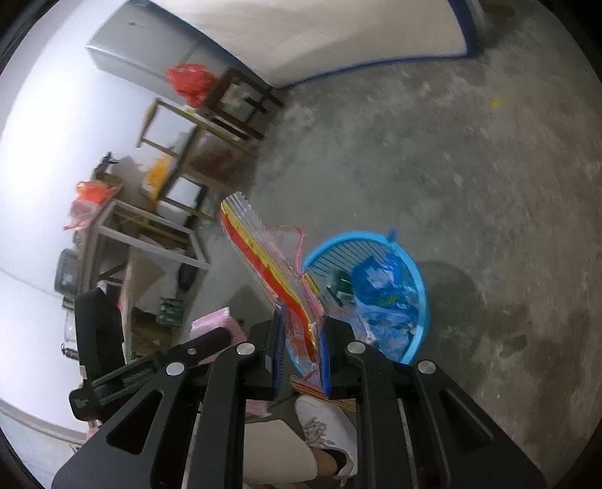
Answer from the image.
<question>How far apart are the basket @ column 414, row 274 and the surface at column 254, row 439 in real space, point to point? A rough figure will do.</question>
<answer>424 mm</answer>
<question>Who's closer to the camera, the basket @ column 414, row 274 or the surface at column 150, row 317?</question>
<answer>The basket @ column 414, row 274</answer>
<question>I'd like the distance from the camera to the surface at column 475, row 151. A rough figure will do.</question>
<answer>382 mm</answer>
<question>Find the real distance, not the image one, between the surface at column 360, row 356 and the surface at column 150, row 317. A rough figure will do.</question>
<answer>1759 mm</answer>
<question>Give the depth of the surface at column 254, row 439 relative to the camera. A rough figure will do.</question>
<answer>335 mm</answer>
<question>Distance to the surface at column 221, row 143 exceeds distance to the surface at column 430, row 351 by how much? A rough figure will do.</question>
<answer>959 mm</answer>
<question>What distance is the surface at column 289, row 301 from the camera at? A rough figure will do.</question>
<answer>112 mm</answer>
